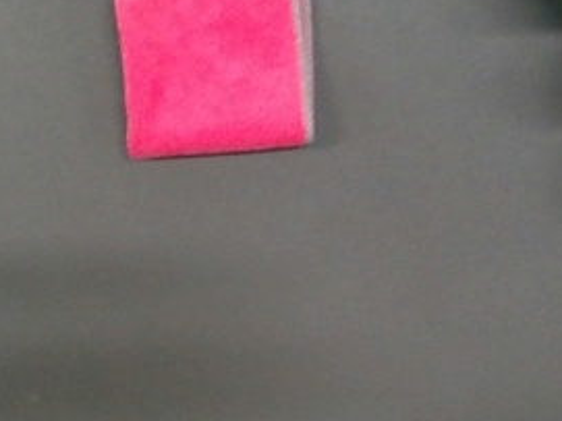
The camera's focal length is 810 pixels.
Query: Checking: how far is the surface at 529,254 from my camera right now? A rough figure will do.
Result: 22 inches
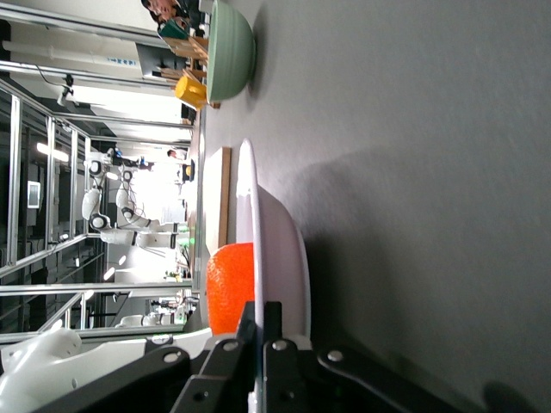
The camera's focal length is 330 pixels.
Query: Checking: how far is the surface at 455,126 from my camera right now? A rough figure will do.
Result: 4 inches
